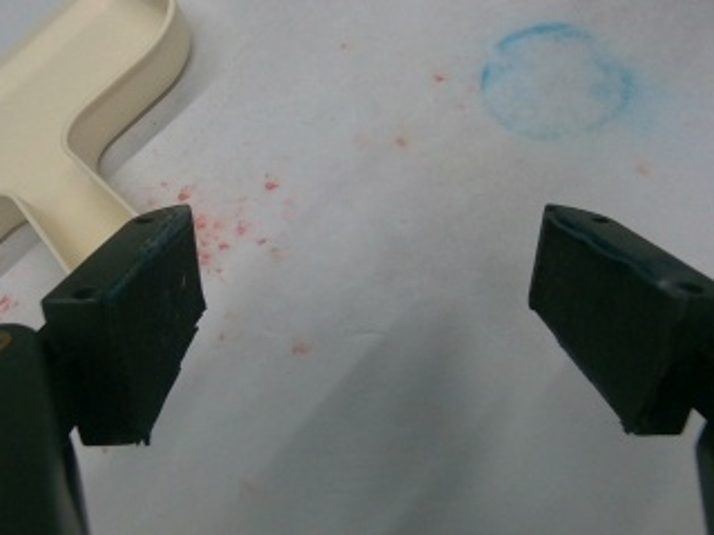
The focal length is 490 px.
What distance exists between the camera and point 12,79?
21.5 cm

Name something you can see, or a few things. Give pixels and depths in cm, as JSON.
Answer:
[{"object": "dustpan handle", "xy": [12, 168], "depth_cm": 19.1}]

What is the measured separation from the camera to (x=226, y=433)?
0.130 m

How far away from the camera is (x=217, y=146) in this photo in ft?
0.574

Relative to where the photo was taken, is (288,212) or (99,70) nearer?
(288,212)

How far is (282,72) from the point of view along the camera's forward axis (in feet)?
0.604

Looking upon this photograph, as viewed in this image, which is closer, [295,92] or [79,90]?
[295,92]

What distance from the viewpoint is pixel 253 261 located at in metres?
0.151

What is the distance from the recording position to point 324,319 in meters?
0.139

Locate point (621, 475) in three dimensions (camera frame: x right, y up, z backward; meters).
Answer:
(0.059, -0.047, -0.109)

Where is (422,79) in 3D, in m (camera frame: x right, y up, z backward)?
(0.023, 0.065, -0.169)

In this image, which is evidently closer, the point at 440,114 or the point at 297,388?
the point at 297,388

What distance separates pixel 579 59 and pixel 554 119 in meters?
0.026

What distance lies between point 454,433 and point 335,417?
30 millimetres

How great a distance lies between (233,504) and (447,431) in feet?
0.189

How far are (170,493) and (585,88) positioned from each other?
17.1cm

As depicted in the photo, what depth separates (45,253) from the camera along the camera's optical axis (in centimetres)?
16.8

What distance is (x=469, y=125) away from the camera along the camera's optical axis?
0.515 feet
